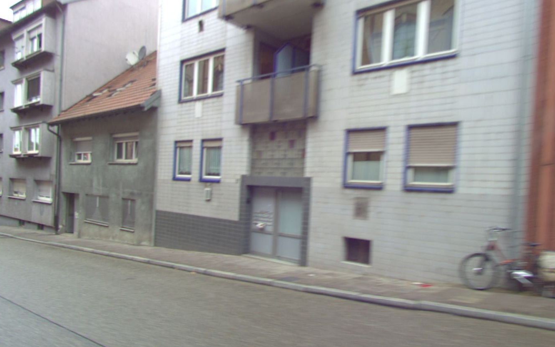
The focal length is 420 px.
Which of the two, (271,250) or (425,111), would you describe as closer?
(425,111)

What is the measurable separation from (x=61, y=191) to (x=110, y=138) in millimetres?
5573

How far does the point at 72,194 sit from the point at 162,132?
326 inches

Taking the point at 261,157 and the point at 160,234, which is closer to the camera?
the point at 261,157

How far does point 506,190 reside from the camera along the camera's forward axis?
7.41m

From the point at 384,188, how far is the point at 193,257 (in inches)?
251

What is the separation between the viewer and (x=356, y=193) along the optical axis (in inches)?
377

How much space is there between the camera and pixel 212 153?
13564 mm

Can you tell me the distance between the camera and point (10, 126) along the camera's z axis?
27.5 metres

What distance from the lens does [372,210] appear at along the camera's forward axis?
30.4 feet

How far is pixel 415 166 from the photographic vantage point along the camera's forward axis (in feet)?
28.5

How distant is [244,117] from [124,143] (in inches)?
306

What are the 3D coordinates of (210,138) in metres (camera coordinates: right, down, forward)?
(-2.14, -1.08, 13.43)

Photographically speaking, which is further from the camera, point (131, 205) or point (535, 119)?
point (131, 205)

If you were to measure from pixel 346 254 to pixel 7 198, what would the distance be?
85.1ft

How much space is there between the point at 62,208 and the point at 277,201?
1505 cm

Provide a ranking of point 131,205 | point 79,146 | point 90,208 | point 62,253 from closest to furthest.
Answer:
point 62,253
point 131,205
point 90,208
point 79,146

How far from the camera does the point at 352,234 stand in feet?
31.4

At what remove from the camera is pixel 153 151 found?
1567cm

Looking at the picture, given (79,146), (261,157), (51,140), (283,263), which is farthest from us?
(51,140)

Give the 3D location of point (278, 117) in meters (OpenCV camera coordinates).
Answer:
(0.04, -1.42, 11.13)

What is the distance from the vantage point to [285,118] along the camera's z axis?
10951 mm

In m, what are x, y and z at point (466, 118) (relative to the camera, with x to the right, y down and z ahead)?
(3.65, -1.02, 7.99)
